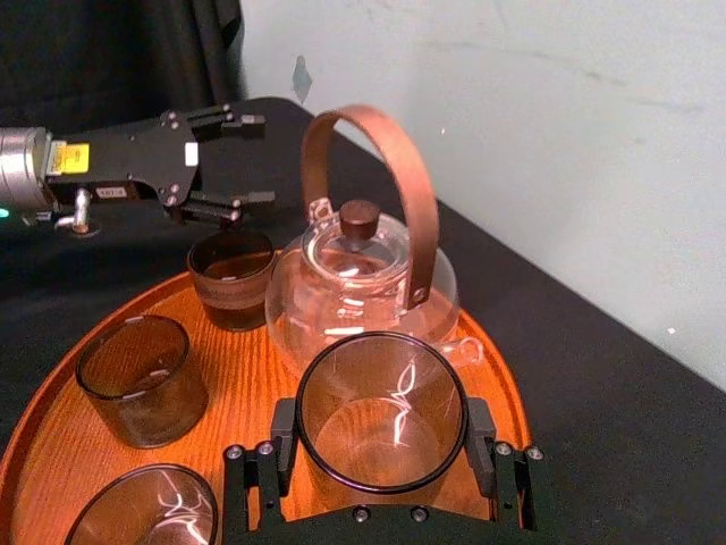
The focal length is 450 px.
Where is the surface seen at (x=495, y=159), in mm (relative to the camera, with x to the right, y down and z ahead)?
(128, -119, 441)

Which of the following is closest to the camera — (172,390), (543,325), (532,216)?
(172,390)

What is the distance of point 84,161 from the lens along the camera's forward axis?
0.307 metres

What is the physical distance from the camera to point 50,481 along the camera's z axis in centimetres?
27.3

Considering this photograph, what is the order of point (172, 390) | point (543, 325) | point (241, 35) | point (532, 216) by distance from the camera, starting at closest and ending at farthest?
point (172, 390)
point (543, 325)
point (532, 216)
point (241, 35)

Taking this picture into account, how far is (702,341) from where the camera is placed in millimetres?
340

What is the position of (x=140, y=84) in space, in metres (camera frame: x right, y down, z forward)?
(-0.457, -0.395, 0.898)

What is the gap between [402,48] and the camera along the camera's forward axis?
0.491 meters

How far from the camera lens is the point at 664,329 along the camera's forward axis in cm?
36.3

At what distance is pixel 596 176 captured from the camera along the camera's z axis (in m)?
0.359

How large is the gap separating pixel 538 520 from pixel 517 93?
1.172 ft

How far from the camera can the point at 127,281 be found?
421 millimetres

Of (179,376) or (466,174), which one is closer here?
(179,376)

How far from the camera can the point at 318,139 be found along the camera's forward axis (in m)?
0.294

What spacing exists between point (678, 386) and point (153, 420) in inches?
14.59

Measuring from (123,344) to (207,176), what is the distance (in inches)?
13.10

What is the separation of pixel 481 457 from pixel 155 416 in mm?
206

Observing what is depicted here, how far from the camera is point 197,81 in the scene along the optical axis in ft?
2.982

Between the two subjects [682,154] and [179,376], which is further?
[682,154]

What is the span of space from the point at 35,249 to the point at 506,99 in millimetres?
491

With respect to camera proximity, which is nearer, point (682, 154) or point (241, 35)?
point (682, 154)

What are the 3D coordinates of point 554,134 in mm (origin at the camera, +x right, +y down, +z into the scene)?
(160, -123, 376)

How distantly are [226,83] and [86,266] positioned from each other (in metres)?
0.639
